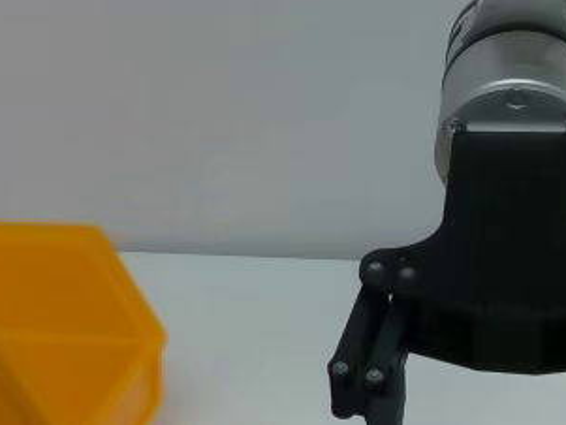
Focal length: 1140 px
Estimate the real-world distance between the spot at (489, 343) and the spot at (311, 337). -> around 395 mm
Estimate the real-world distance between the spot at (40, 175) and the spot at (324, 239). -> around 240 mm
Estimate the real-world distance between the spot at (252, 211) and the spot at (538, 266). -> around 597 mm
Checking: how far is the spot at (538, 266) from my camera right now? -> around 340 mm
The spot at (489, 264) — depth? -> around 343 mm
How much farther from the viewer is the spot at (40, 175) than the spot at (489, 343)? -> around 579 mm
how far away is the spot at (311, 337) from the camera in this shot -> around 748 mm
